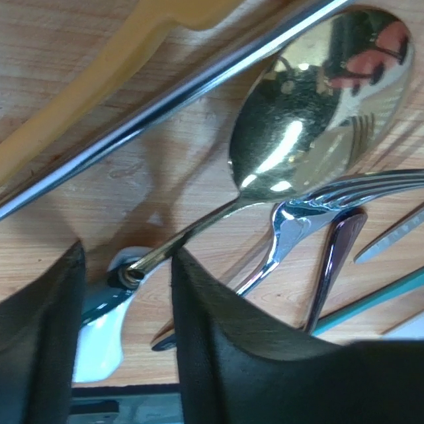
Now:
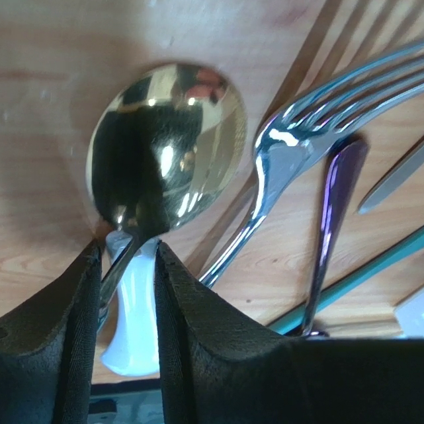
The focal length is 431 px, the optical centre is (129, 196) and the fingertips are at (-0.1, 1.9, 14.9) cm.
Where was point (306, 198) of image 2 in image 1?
[311, 250]
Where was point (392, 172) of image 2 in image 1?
[385, 234]
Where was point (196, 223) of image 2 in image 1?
[215, 265]
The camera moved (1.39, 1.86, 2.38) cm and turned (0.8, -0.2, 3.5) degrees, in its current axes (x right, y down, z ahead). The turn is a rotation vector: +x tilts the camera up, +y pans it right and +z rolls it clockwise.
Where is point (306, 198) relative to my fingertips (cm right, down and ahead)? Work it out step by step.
Match in image 1: (311, 250)
Lens distortion: small
Corrected for the turn = (311, 250) rotated by (-0.8, 0.2, -3.5) degrees = (316, 245)
Parallax in y = 245 − 198 = 47 px
Pixels from centre = 245 − 196 = 49 px
Depth = (focal length × move down − pixels from centre × move ahead) ÷ parallax = (431 × 1.86 − 49 × 2.38) ÷ 47 = (801.66 − 116.62) ÷ 47 = 685.04 ÷ 47 = 14.6 cm
Right of the camera = (x − centre x) × depth ÷ focal length = (306 − 129) × 14.6 ÷ 431 = 6.0 cm
Down from the camera = (y − centre y) × depth ÷ focal length = (198 − 196) × 14.6 ÷ 431 = 0.1 cm
Offset = (right, down, depth) − fingertips = (6.0, 0.1, 14.6) − (-0.1, 1.9, 14.9) = (6.1, -1.8, -0.3) cm
Would closing now pinch that exact spot? no
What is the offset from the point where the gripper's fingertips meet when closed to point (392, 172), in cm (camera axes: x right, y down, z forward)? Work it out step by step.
Match in image 1: (385, 234)
Lens distortion: small
Corrected for the turn = (385, 234) rotated by (-0.8, 0.2, -3.5) degrees = (389, 224)
Parallax in y = 224 − 172 = 52 px
Pixels from centre = 224 − 196 = 28 px
Depth = (focal length × move down − pixels from centre × move ahead) ÷ parallax = (431 × 1.86 − 28 × 2.38) ÷ 52 = (801.66 − 66.64) ÷ 52 = 735.02 ÷ 52 = 14.1 cm
Right of the camera = (x − centre x) × depth ÷ focal length = (392 − 129) × 14.1 ÷ 431 = 8.6 cm
Down from the camera = (y − centre y) × depth ÷ focal length = (172 − 196) × 14.1 ÷ 431 = -0.8 cm
Offset = (right, down, depth) − fingertips = (8.6, -0.8, 14.1) − (-0.1, 1.9, 14.9) = (8.7, -2.7, -0.8) cm
Would closing now pinch that exact spot? no
